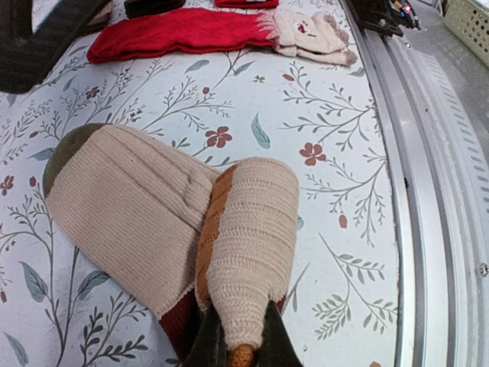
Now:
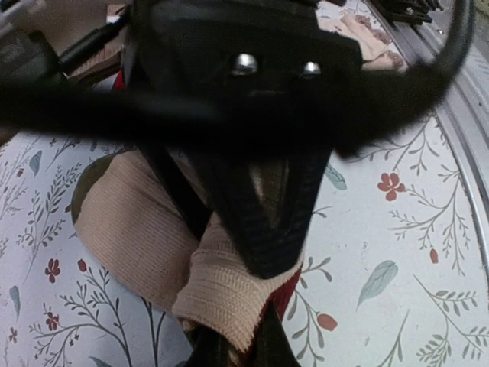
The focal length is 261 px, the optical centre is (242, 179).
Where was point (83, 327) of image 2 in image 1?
[20, 234]
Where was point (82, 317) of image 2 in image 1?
[21, 225]
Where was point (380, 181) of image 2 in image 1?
[303, 148]
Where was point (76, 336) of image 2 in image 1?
[13, 243]
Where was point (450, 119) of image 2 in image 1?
[390, 115]
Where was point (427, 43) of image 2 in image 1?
[390, 52]
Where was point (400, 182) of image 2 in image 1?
[322, 153]
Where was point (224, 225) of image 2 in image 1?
moved
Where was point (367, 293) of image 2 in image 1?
hidden
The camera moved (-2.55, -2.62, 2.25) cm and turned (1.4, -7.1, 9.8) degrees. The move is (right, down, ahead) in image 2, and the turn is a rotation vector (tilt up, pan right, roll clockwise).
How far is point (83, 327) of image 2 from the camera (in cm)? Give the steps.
Match in image 1: (20, 234)
Lens distortion: too large to triangulate
Depth ≈ 11.9 cm
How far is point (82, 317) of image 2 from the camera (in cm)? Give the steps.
Match in image 1: (21, 225)
Lens distortion: too large to triangulate
Depth ≈ 12.2 cm
